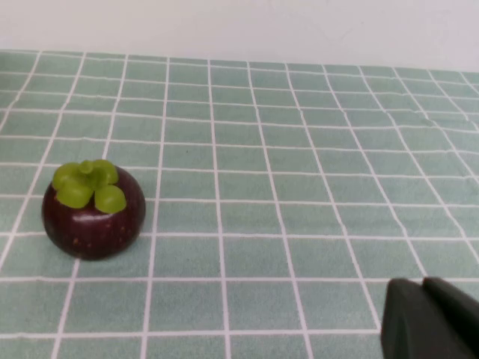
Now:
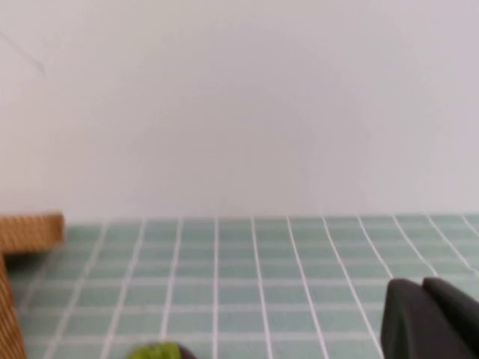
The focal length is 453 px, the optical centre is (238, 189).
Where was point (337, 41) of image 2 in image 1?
out of view
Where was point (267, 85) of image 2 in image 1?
out of view
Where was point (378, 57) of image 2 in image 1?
out of view
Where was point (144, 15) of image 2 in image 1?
out of view
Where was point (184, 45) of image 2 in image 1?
out of view
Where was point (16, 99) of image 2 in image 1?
out of view
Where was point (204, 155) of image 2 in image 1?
out of view
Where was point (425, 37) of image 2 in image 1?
out of view
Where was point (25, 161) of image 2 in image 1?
out of view
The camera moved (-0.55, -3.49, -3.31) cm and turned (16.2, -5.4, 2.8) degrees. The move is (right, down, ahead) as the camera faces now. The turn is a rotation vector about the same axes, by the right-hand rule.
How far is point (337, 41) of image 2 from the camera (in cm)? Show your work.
Match in image 1: out of view, so can't triangulate
Depth by eye ≈ 52.1 cm
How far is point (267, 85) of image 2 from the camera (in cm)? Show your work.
Match in image 1: out of view, so can't triangulate
Depth by eye ≈ 54.0 cm
